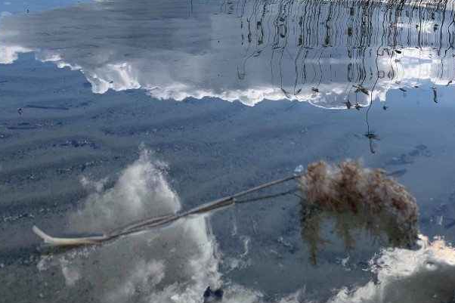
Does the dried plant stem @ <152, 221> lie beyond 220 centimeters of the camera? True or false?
false
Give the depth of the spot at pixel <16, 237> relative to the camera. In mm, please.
Roughly 865 millimeters.
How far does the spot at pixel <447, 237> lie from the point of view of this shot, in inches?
35.7 inches.
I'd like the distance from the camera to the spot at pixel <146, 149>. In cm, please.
Roughly 109.1 centimeters.
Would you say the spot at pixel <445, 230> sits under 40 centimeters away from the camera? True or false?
false
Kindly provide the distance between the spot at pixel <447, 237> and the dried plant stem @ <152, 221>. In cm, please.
Straight line: 38.4 centimeters.
